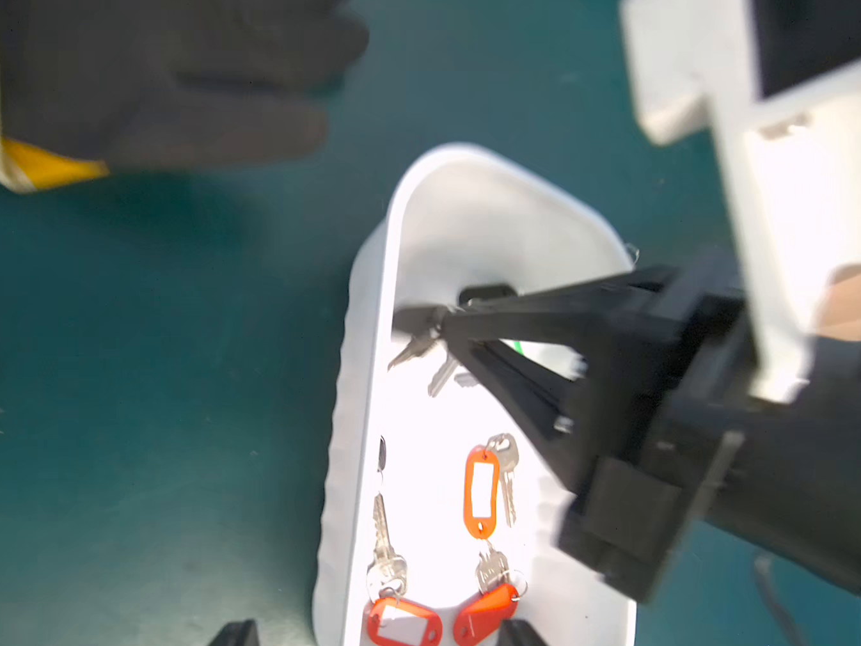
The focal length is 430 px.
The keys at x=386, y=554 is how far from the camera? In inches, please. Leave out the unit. 8.6
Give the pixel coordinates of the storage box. x=469, y=220
